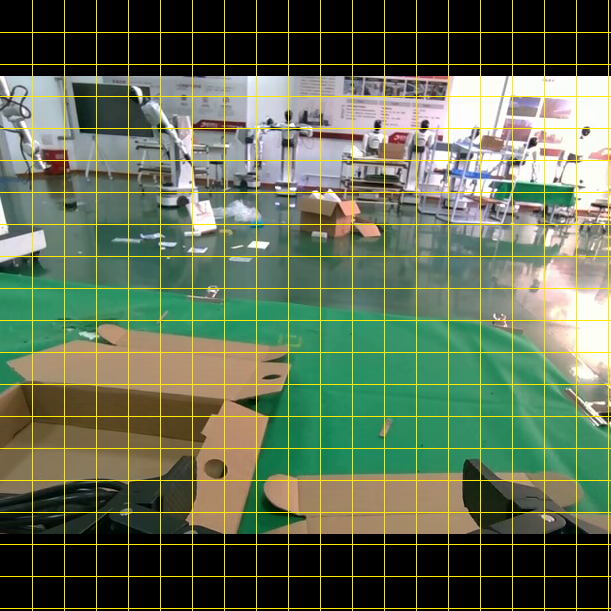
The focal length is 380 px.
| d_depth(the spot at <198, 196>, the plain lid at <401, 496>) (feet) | 16 |
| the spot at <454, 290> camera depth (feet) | 10 |
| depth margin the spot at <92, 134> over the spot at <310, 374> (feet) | 16 |
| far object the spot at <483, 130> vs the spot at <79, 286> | spot at <483, 130> |
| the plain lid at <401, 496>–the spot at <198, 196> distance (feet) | 17 |
